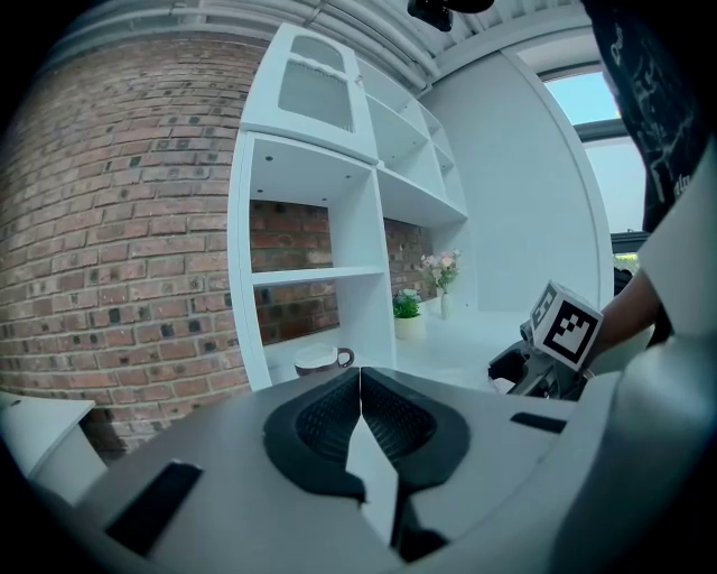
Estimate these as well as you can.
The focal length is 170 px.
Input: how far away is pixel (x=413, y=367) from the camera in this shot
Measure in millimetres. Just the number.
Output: 387
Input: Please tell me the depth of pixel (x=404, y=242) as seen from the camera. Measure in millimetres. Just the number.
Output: 931
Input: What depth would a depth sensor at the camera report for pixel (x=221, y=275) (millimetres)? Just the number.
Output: 408
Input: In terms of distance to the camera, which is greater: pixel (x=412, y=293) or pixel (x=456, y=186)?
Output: pixel (x=456, y=186)
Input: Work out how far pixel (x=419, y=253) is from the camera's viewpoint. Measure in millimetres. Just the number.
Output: 1020
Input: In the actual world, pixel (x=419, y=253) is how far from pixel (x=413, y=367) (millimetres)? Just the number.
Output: 790
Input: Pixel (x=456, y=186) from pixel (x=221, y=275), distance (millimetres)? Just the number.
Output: 1127
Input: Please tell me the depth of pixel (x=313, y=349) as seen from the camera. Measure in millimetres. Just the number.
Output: 372
